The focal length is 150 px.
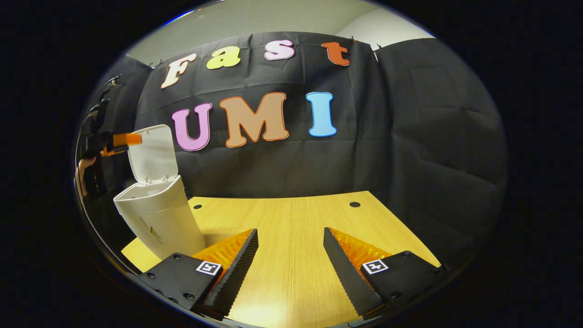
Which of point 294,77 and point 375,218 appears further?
point 294,77

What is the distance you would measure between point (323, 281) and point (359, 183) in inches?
26.30

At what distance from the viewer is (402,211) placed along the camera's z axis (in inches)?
26.53

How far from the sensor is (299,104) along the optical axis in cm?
67.5

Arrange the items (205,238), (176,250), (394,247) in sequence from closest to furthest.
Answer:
(176,250), (394,247), (205,238)

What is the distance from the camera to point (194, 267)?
0.062m

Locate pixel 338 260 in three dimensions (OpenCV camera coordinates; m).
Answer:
(0.042, 0.075, 0.099)

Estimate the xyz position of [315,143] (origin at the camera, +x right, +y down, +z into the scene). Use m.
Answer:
(0.147, -0.205, 0.728)

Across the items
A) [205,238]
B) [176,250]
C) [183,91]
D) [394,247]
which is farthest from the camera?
[183,91]

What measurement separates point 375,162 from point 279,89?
701 mm

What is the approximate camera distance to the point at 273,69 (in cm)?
62.0

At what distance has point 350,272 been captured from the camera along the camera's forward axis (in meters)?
0.075

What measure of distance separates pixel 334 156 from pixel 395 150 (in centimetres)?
39.7

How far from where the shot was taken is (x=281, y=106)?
673mm

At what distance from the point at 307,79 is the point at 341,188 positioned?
2.365 ft

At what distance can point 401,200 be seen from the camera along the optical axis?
68.2 centimetres

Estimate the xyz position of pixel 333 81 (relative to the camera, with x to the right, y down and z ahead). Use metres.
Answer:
(0.261, -0.622, 0.645)

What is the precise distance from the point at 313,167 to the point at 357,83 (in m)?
0.653

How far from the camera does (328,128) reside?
27.97 inches

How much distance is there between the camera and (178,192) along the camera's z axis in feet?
0.941

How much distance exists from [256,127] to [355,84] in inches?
25.50

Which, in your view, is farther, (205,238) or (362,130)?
(362,130)

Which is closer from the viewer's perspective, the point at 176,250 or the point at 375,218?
the point at 176,250
